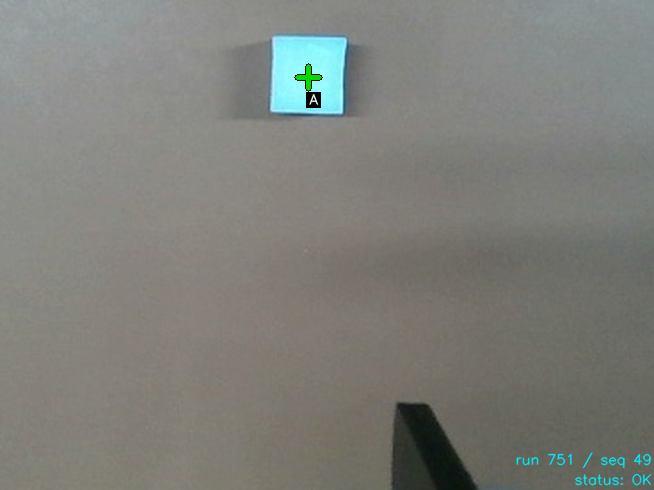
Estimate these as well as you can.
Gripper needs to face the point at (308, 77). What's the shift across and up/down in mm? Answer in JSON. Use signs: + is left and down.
{"left_mm": -69, "down_mm": -112}
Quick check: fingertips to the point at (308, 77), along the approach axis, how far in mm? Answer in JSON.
{"value_mm": 408}
